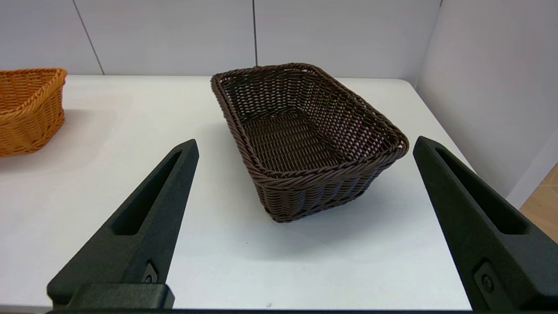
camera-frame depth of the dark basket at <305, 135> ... 486 millimeters
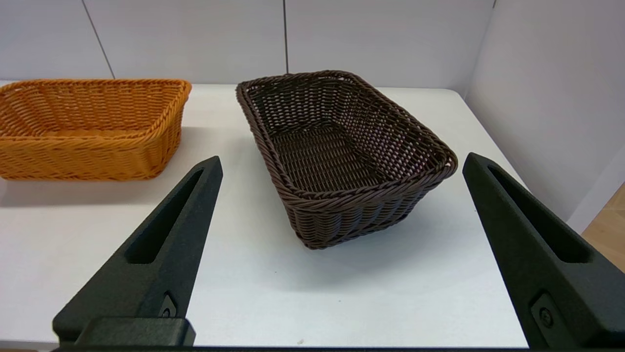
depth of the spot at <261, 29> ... 623 millimeters
